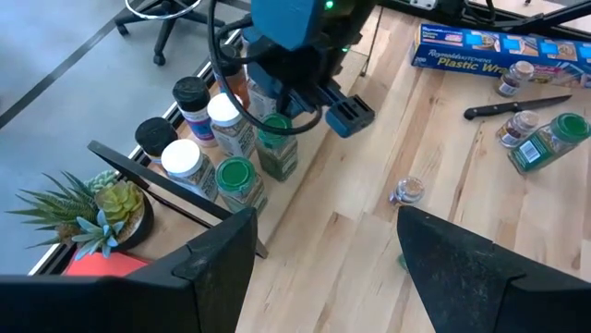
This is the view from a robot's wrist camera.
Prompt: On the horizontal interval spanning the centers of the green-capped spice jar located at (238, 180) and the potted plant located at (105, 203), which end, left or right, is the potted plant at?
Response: left

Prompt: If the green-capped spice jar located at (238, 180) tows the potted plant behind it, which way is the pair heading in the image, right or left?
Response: right

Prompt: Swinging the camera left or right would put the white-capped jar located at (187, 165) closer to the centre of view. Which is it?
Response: left

